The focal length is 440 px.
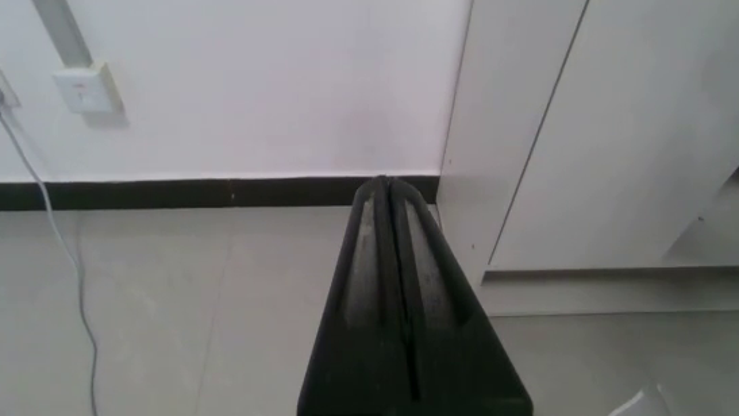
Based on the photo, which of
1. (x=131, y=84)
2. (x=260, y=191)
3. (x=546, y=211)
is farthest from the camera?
(x=260, y=191)

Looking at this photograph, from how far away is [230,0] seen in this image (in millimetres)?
510

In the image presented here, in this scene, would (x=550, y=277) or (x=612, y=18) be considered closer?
(x=612, y=18)

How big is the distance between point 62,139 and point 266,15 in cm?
35.6

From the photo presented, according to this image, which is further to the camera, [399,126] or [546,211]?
[399,126]

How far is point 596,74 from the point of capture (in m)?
0.354

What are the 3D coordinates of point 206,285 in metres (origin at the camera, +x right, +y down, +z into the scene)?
(-0.241, 0.114, 0.632)

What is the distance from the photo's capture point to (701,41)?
0.342 m

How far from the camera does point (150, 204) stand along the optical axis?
691mm

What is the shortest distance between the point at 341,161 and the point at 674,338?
55.1 cm

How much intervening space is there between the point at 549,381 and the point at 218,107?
22.75 inches

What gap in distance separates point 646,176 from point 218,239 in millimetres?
569

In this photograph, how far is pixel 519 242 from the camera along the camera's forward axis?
500 millimetres

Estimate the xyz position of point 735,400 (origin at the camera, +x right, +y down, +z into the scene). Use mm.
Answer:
(482, 254, 593)

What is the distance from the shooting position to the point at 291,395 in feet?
1.795

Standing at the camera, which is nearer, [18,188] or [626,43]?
[626,43]

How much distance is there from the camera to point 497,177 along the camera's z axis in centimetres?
47.7

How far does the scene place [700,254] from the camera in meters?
0.588

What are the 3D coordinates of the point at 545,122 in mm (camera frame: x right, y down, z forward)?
(149, -73, 381)

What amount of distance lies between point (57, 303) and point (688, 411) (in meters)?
0.866

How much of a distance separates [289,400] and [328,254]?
0.221 metres

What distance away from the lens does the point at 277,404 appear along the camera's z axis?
21.26 inches

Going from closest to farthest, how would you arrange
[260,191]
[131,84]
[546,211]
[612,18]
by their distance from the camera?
[612,18] < [546,211] < [131,84] < [260,191]
